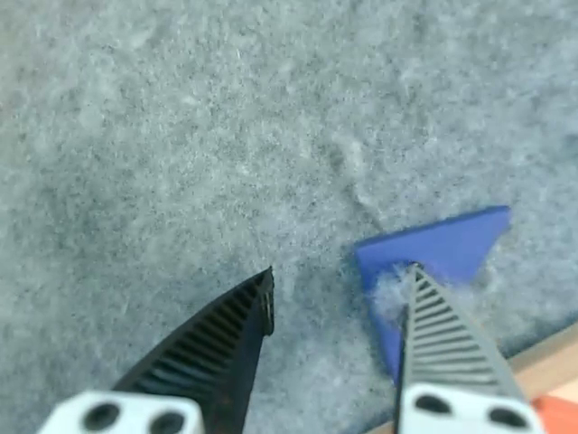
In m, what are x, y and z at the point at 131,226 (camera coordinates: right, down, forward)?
(-0.055, 0.003, 0.142)

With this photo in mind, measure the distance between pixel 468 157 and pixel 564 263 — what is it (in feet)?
0.130

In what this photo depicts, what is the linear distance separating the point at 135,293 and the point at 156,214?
0.098 ft

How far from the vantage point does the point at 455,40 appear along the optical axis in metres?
0.113

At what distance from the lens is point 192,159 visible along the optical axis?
134mm

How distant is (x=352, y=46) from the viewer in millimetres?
119

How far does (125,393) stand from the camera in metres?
0.079

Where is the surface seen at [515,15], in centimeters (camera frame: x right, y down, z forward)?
(6.0, -5.4, 10.9)

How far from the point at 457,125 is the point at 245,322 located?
80 millimetres

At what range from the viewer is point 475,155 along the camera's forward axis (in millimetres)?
115

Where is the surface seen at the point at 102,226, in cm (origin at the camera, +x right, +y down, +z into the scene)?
(-6.6, 0.3, 14.5)

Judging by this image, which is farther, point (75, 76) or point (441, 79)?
point (75, 76)

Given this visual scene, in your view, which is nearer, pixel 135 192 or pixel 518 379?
pixel 518 379

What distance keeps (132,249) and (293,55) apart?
84mm

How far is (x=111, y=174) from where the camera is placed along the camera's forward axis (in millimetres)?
141

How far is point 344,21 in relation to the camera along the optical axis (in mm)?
118

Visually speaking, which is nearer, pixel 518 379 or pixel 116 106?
pixel 518 379

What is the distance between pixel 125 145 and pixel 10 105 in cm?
4.8

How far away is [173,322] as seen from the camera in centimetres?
14.4

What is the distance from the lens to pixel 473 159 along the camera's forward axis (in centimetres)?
11.6
